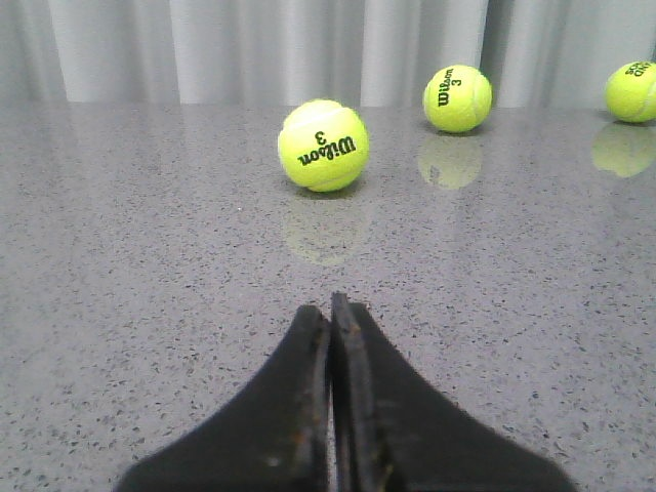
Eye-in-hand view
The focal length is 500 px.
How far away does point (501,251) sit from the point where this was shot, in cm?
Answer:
Looks like 30.4 centimetres.
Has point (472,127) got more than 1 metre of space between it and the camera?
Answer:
no
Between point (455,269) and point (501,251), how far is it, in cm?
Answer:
They're about 3.8 centimetres apart.
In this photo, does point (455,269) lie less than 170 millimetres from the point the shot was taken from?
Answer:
no
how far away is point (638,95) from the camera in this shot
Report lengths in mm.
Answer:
540 millimetres.
